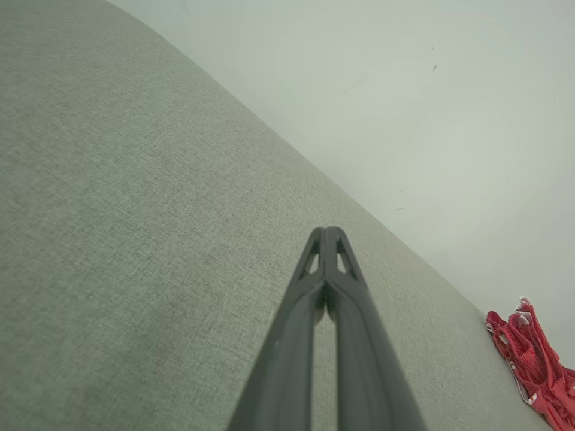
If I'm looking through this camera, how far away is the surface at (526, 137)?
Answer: 50.0 cm
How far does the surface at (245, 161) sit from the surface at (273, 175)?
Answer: 3.1 cm
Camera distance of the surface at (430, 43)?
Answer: 45.3 cm
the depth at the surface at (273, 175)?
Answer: 29.1 cm
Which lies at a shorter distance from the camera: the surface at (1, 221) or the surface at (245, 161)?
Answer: the surface at (1, 221)
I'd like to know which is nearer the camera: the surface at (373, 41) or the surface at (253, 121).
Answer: the surface at (253, 121)
